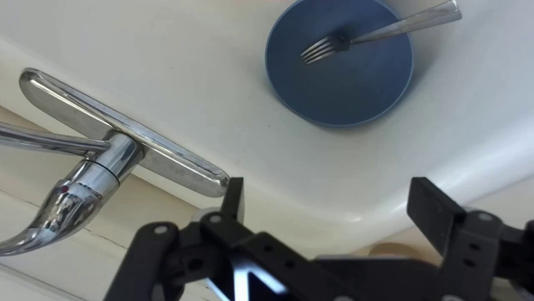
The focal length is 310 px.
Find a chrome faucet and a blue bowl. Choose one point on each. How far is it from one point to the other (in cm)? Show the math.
Chrome faucet: pixel (128, 146), depth ~ 33.7 cm
Blue bowl: pixel (338, 91), depth ~ 40.8 cm
Gap across the image ~ 25.8 cm
Depth gap = 40.8 - 33.7 = 7.1 cm
Total distance = sqrt(gap across the image**2 + depth gap**2) = sqrt(25.8**2 + 7.1**2) = 26.8 cm
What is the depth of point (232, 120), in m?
0.390
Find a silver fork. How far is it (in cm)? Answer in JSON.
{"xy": [444, 14], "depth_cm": 27.2}
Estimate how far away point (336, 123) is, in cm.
40.9
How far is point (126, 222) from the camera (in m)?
0.406
